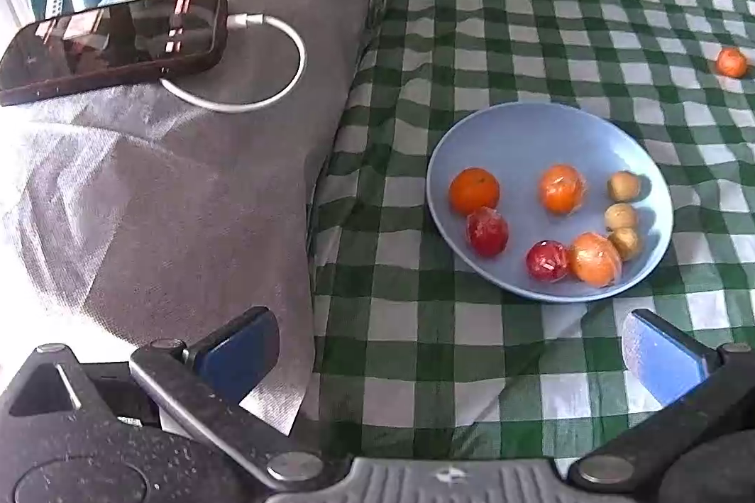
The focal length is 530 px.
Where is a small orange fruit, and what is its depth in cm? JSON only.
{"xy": [561, 184], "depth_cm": 39.0}
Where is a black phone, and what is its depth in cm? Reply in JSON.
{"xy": [155, 37], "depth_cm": 26.4}
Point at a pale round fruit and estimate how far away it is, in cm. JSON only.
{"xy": [620, 216], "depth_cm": 39.0}
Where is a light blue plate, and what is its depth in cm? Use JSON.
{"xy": [510, 139], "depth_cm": 44.5}
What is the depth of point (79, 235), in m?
0.196
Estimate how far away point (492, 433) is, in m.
0.303
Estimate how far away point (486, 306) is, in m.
0.356
